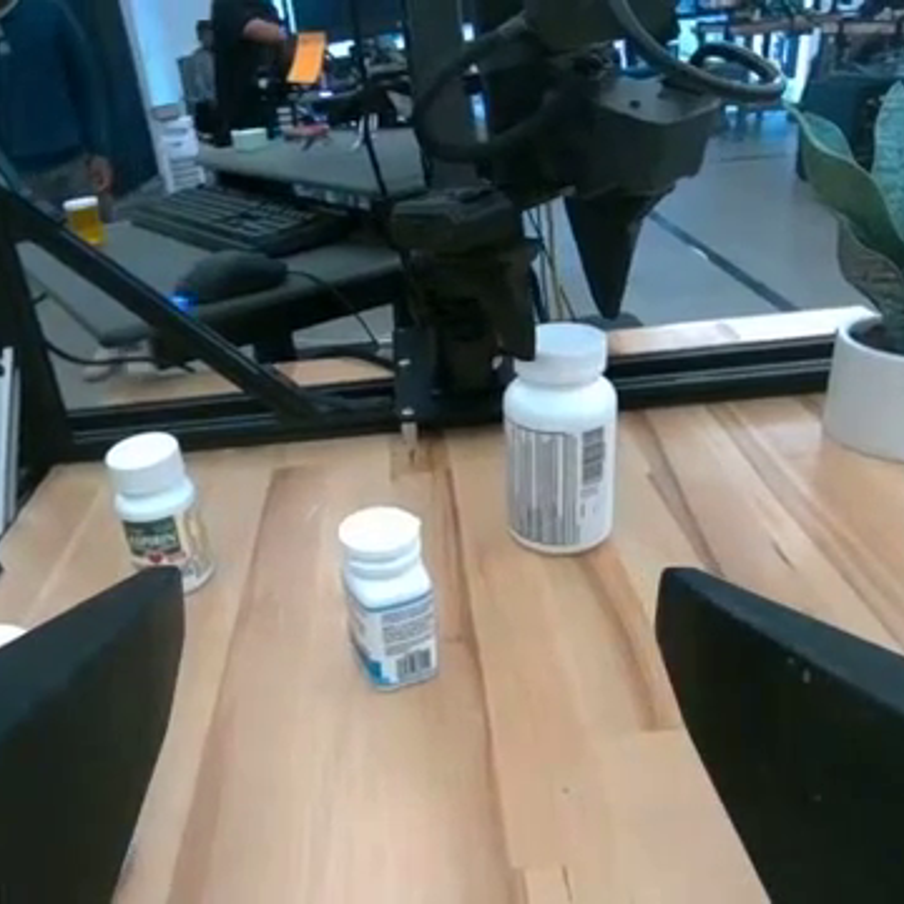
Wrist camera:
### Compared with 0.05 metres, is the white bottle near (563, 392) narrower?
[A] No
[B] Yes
A

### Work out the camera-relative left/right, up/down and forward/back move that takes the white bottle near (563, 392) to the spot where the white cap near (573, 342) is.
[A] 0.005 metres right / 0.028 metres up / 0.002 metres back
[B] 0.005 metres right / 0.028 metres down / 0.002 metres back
A

